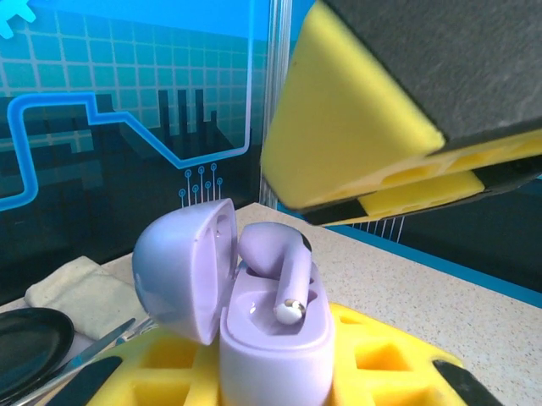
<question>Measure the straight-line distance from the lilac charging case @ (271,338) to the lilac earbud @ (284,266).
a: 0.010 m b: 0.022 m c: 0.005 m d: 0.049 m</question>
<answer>b</answer>
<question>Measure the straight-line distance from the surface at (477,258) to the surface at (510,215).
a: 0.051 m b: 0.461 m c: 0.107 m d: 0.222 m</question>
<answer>c</answer>
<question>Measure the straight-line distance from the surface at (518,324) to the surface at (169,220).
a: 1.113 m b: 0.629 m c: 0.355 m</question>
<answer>b</answer>
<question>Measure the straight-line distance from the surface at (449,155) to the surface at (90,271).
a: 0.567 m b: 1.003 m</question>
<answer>a</answer>
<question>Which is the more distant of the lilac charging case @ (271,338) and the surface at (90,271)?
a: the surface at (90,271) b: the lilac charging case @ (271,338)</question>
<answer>a</answer>
